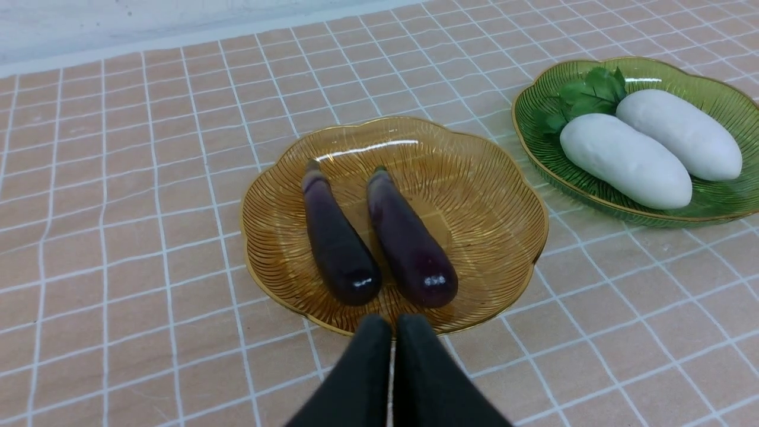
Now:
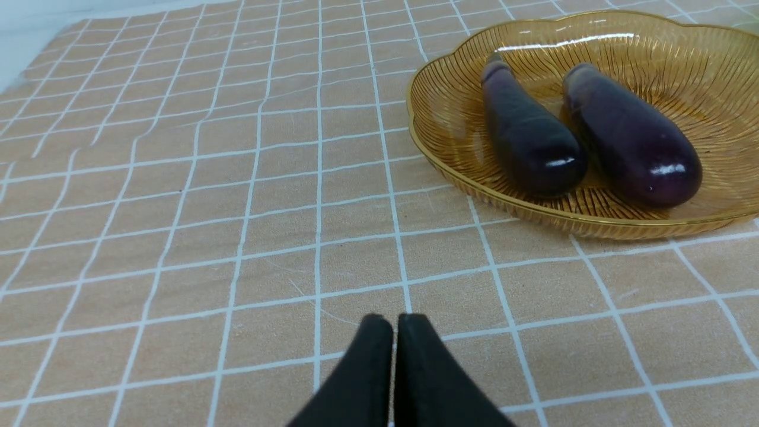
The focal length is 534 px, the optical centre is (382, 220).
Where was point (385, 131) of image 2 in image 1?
[224, 236]
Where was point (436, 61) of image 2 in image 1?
[262, 175]
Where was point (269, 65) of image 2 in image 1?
[102, 160]
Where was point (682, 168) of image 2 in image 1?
[444, 282]
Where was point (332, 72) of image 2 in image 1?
[168, 167]
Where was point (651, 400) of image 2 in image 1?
out of view
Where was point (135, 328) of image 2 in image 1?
out of view
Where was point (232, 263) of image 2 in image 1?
[100, 397]
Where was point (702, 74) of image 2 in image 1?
[469, 168]
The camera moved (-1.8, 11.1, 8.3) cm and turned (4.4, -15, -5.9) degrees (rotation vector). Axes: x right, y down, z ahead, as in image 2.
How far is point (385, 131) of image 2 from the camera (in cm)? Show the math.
In image 1: (224, 236)
Lens distortion: small
Corrected for the turn = (224, 236) rotated by (-4.4, 15, 5.9) degrees = (365, 267)
Parallax in y = 267 - 131 = 136 px
Pixels from centre = 267 - 220 = 47 px
Depth = (focal length * move down - pixels from centre * move ahead) / parallax = (534 * 11.1 - 47 * 8.3) / 136 = (5927.4 - 390.1) / 136 = 5537.3 / 136 = 40.7 cm
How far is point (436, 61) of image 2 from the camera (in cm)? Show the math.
In image 1: (262, 175)
Lens distortion: small
Corrected for the turn = (262, 175) rotated by (-4.4, 15, 5.9) degrees = (407, 212)
Parallax in y = 212 - 61 = 151 px
Pixels from centre = 212 - 220 = -8 px
Depth = (focal length * move down - pixels from centre * move ahead) / parallax = (534 * 11.1 - (-8) * 8.3) / 151 = (5927.4 - (-66.4)) / 151 = 5993.8 / 151 = 39.7 cm
